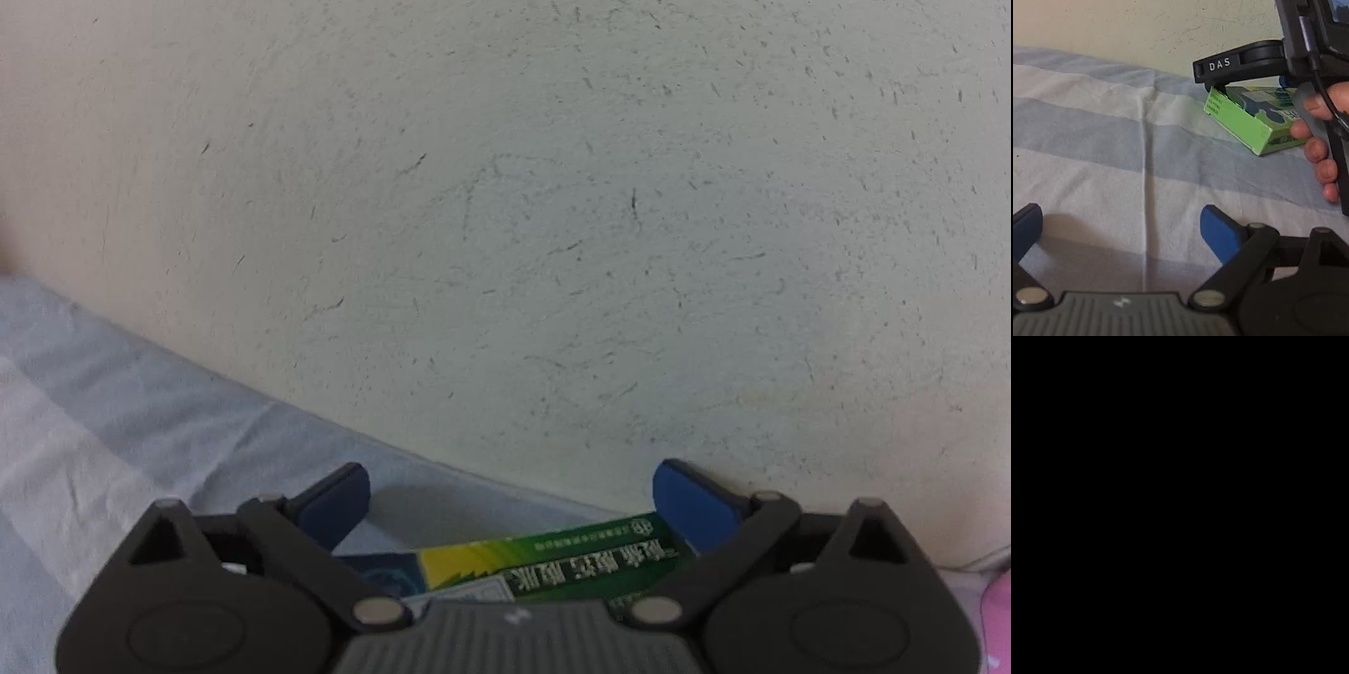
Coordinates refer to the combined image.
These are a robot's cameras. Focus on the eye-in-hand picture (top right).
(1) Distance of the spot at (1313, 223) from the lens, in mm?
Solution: I'd estimate 202 millimetres.
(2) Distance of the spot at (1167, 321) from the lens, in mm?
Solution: I'd estimate 54 millimetres.
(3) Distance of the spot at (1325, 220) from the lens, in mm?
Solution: I'd estimate 207 millimetres.
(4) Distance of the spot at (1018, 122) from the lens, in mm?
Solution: I'd estimate 193 millimetres.
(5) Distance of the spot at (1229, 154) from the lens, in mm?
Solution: I'd estimate 234 millimetres.
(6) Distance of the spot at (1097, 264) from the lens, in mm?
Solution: I'd estimate 139 millimetres.
